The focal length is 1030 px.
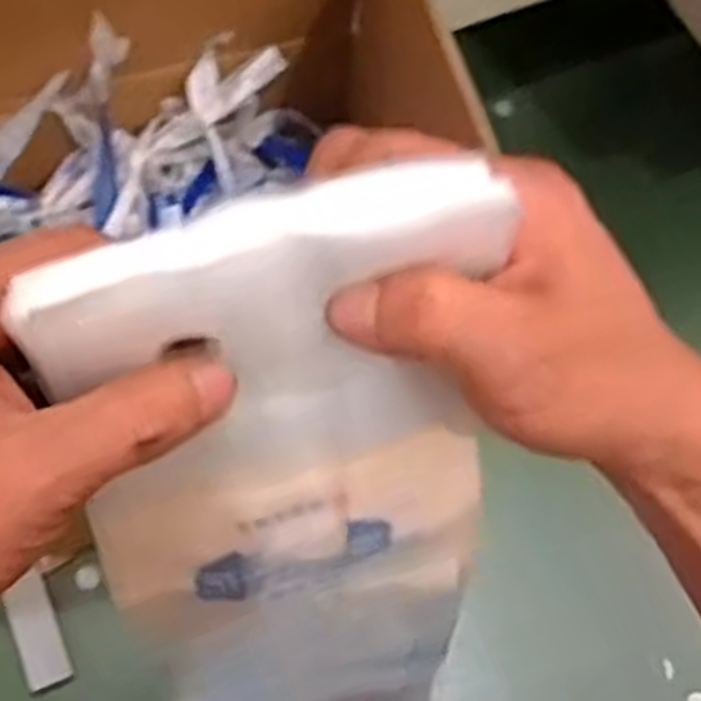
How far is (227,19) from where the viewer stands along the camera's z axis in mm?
729

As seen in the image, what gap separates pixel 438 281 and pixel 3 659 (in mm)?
652

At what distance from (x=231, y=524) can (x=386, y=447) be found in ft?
0.184

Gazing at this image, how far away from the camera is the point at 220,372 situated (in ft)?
0.914

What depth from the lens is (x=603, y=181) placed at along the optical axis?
45.27 inches

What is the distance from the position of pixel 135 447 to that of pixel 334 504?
101 millimetres

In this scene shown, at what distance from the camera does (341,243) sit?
263 millimetres

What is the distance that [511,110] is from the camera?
111.1 centimetres

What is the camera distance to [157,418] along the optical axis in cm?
26.3

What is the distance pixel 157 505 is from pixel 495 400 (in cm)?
10.9

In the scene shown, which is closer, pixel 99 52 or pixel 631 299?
pixel 631 299

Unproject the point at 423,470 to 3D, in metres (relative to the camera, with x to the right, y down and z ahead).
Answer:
(0.024, 0.041, 0.353)

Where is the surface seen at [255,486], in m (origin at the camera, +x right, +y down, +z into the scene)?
(-0.031, 0.044, 0.325)

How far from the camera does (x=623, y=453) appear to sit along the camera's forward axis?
0.309 meters

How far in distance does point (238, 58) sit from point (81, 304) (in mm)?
559

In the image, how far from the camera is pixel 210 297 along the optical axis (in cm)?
25.8

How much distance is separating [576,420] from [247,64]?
1.782 ft

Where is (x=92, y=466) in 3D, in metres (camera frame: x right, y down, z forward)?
(-0.065, 0.029, 0.251)

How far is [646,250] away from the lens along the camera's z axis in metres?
1.176
